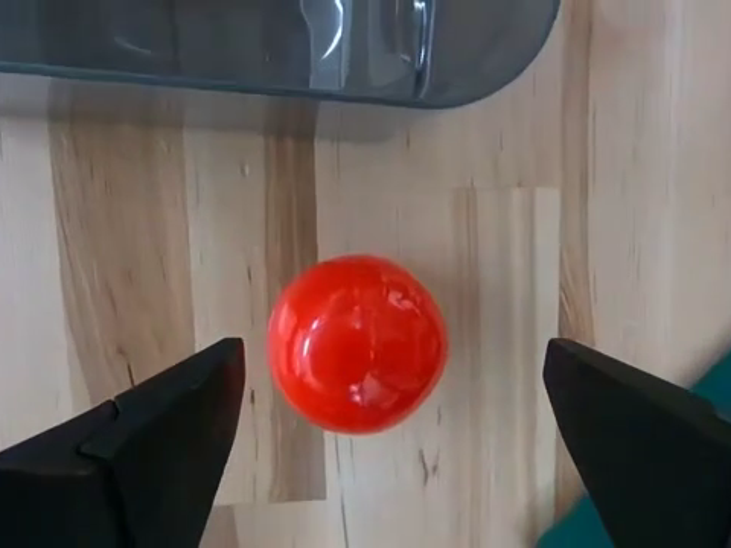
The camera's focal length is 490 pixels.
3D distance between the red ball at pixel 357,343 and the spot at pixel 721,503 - 4 inches
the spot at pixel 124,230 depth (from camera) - 7 inches
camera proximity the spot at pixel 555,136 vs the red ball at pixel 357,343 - The red ball at pixel 357,343
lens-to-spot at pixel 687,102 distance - 7 inches
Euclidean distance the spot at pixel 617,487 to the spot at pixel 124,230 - 6 inches
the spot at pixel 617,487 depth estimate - 3 inches
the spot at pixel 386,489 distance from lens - 7 inches
